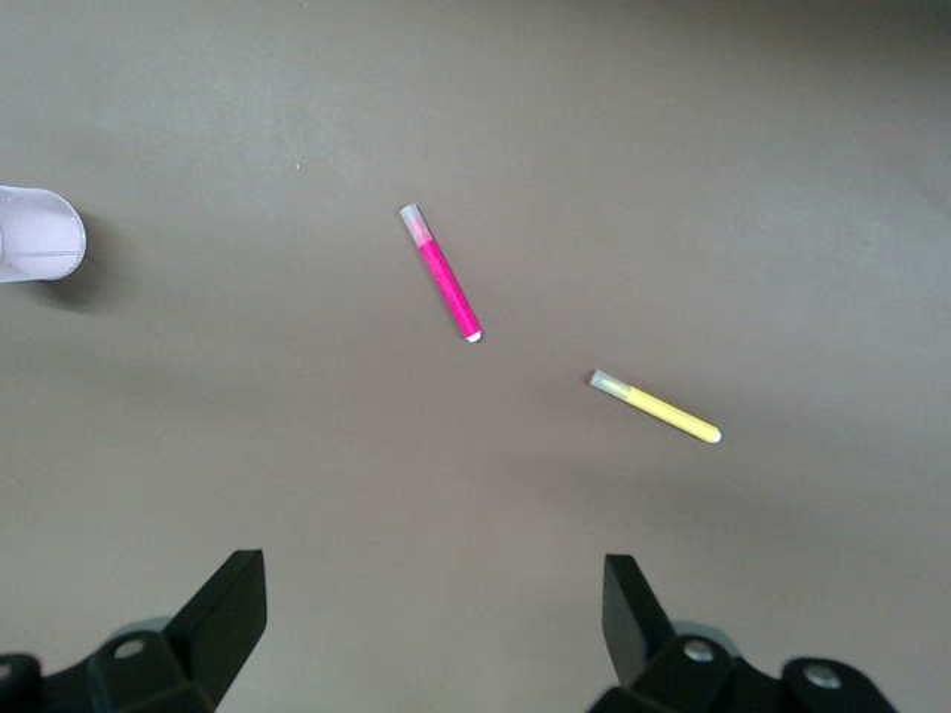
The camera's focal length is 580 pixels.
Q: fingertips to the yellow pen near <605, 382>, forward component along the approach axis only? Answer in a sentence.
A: Measured along the approach axis, the fingertips are short of the yellow pen near <605, 382> by 37 cm.
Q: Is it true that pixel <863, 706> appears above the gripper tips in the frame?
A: No.
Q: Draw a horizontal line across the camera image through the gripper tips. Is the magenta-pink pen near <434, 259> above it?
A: Yes.
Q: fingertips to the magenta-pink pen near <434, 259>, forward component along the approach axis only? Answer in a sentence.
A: Measured along the approach axis, the fingertips are short of the magenta-pink pen near <434, 259> by 36 cm.
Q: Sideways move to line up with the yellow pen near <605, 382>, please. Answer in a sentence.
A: The sideways correction needed to align the end effector with the yellow pen near <605, 382> is 13 cm right.
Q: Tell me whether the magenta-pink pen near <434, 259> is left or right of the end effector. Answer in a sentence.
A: With the gripper as reference, the magenta-pink pen near <434, 259> sits to the left.
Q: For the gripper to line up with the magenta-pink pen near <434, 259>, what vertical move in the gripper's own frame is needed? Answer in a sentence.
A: Relative to where the jaws point in the wrist view, the magenta-pink pen near <434, 259> is 11 cm up.
